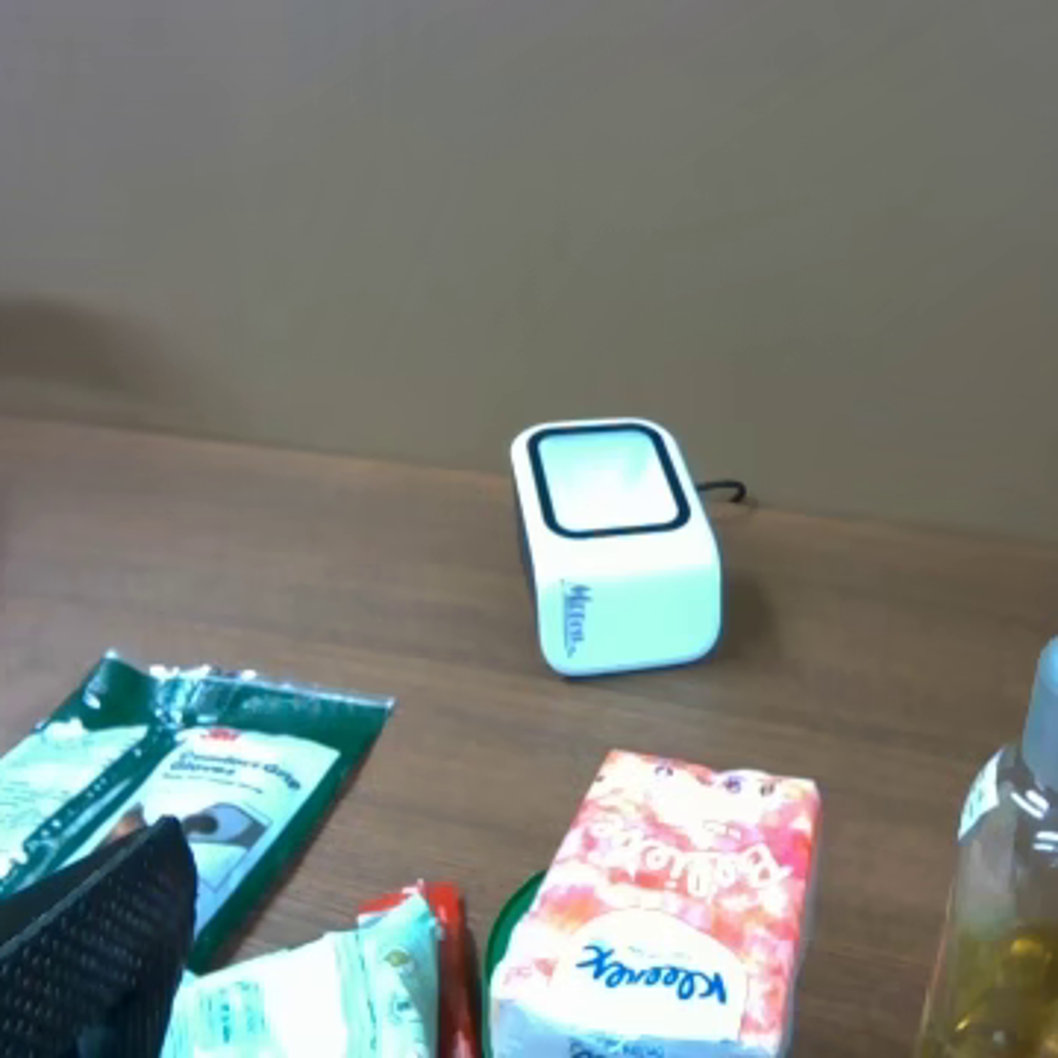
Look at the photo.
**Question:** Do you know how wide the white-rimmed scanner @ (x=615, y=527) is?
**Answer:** approximately 89 mm

